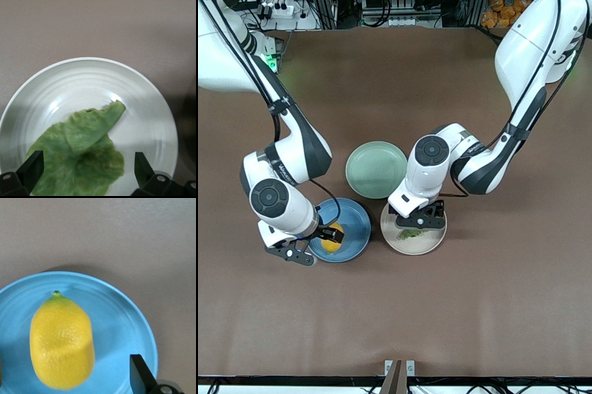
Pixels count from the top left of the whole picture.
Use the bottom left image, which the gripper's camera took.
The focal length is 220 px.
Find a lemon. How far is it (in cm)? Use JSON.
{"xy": [62, 342], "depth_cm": 17.9}
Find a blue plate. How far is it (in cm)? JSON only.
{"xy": [124, 322], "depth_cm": 22.4}
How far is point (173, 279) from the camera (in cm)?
22.8
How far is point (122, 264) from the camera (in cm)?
22.7
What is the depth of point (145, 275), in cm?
22.9
